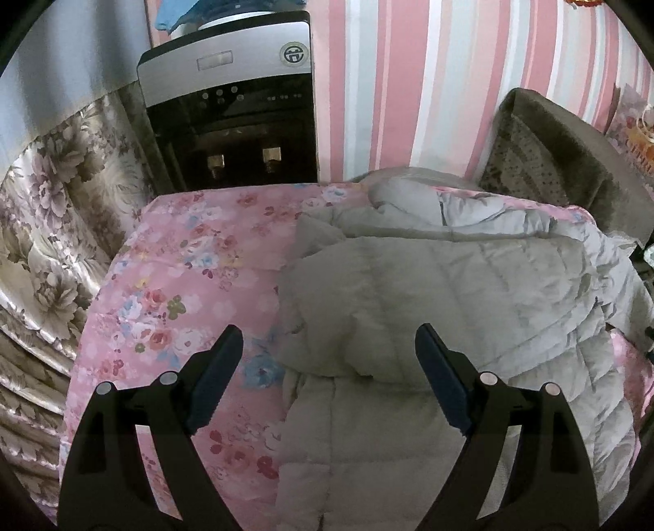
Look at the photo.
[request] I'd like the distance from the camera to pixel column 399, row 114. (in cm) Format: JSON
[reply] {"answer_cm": 68.9}
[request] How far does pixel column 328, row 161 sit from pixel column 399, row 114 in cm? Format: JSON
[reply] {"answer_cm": 30.0}
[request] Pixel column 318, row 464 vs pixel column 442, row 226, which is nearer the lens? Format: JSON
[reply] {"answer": "pixel column 318, row 464"}
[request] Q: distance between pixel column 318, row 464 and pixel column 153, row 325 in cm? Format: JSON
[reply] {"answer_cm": 22.9}
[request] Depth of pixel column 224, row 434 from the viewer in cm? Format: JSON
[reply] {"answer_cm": 16.9}
